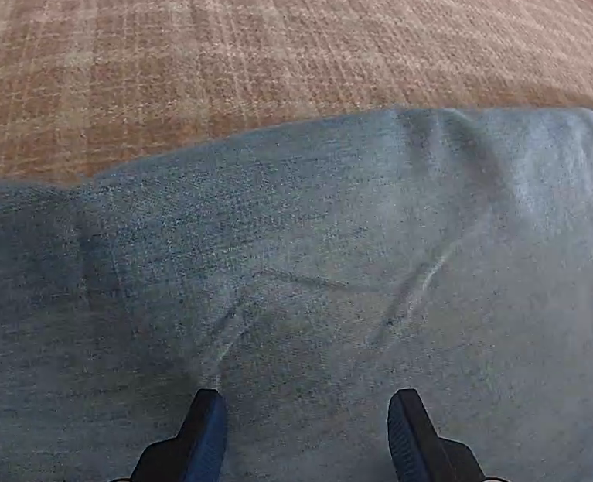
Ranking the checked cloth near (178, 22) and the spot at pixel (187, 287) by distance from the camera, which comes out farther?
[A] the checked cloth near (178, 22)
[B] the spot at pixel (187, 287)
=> A
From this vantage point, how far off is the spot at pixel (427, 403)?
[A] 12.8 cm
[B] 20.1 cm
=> A
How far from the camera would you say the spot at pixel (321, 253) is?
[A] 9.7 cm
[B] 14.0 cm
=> B
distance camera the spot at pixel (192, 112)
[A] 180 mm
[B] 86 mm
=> A
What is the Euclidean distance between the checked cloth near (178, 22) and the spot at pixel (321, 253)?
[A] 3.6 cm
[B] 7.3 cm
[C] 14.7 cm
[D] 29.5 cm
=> C
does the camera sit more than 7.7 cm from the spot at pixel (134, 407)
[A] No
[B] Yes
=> B
